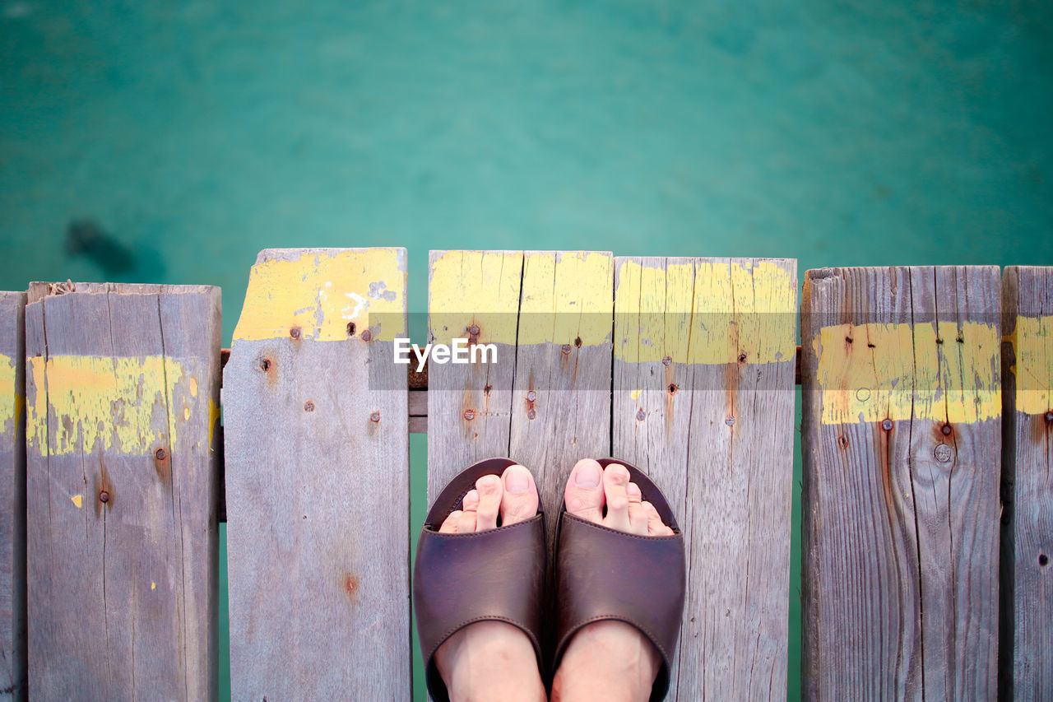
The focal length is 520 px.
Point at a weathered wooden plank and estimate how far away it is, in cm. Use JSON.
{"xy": [318, 480], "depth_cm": 39.8}
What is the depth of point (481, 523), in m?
0.405
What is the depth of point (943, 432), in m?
0.395
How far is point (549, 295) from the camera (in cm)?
39.6
